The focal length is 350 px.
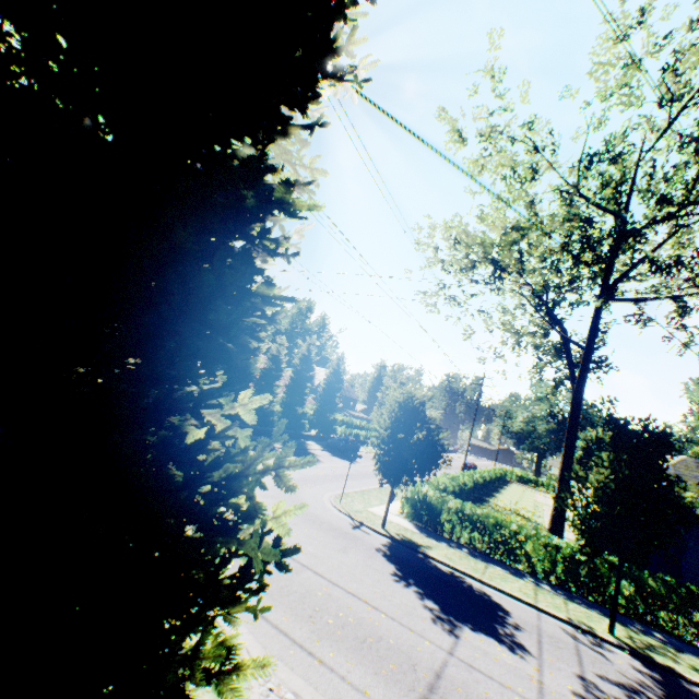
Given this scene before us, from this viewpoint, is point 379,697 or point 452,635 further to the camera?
point 452,635

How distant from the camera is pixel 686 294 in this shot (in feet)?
53.3

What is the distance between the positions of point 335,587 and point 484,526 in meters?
9.27

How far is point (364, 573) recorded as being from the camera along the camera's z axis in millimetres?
10430

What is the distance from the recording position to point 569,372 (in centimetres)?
1855

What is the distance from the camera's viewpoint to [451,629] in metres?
8.77

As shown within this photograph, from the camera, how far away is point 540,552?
15.1 m

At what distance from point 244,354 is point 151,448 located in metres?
0.98

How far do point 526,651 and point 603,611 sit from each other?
6507 millimetres

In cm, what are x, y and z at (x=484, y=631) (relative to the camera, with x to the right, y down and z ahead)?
(352, 736, 912)

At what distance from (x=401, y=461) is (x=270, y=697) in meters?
10.1

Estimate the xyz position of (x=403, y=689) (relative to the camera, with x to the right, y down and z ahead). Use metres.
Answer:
(0.98, 6.16, 6.33)

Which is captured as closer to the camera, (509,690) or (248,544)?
(248,544)

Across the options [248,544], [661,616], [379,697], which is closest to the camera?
[248,544]

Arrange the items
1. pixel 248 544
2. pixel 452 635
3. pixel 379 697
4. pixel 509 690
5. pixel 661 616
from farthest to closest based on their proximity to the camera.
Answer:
1. pixel 661 616
2. pixel 452 635
3. pixel 509 690
4. pixel 379 697
5. pixel 248 544

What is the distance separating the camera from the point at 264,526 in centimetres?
359

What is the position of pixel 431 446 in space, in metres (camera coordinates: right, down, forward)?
(3.41, 4.00, 14.47)

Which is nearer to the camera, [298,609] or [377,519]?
[298,609]

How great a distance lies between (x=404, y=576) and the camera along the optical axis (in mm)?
11094

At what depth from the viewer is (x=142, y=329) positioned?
296cm

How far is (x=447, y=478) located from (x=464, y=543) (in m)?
7.01

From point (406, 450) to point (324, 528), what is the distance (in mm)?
4424

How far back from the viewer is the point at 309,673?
609cm
